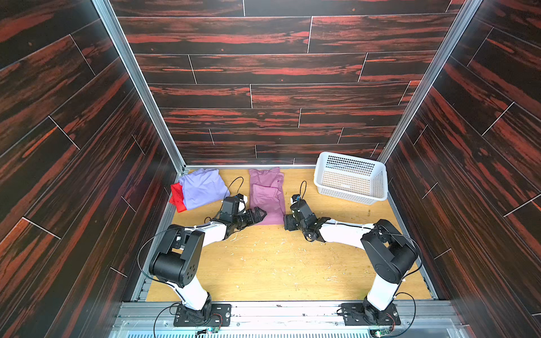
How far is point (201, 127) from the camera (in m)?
1.039
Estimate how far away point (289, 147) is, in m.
1.161
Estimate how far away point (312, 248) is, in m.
0.920
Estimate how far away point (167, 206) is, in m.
1.118
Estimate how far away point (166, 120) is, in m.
1.014
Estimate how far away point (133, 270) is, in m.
0.844
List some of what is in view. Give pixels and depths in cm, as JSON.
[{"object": "white perforated plastic basket", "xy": [353, 178], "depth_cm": 116.1}, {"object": "aluminium front rail", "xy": [251, 319], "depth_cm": 74.7}, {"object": "folded red t-shirt", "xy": [176, 197], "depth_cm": 105.7}]
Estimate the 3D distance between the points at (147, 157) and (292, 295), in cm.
86.5
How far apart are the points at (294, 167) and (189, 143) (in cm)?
61.8
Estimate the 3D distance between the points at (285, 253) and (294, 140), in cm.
58.7
